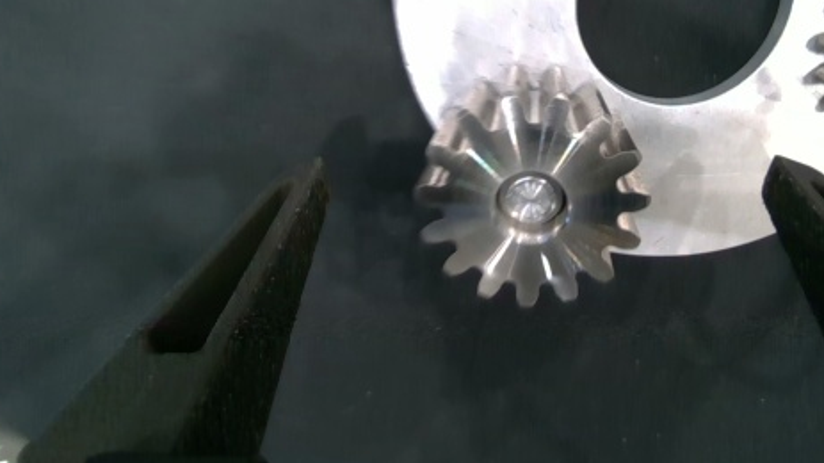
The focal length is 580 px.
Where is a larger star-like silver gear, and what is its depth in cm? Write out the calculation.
Position in the image: (533, 209)
Endpoints: (454, 242), (624, 128)
Size in the image = √((624 - 454)² + (242 - 128)²) = 205 px
Real size ≈ 4.2 cm
Distance = focal length · real size / size in the image = 580 · 4.2 / 205 = 11.9 cm
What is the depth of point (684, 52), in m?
0.147
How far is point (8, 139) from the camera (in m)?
0.174
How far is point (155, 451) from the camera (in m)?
0.064
